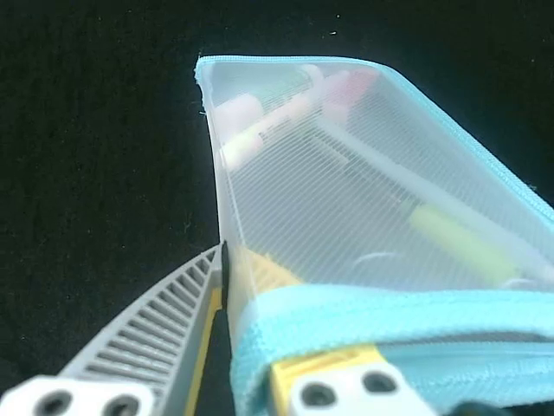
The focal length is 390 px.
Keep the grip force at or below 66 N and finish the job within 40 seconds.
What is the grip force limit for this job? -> 66 N
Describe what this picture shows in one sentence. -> A gripper with grey, yellow and white fingers is holding a see-through zippered pouch with light blue edges, containing several colourful items, against a dark surface.
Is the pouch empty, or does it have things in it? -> The pouch has several items in it.
Camera distance of the point at 462,243 in cm? Leave out the unit. -> 21.1
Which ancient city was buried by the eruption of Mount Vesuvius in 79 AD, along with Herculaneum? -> The Roman city of Pompeii was buried by that eruption.
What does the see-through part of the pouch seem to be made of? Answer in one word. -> Plastic
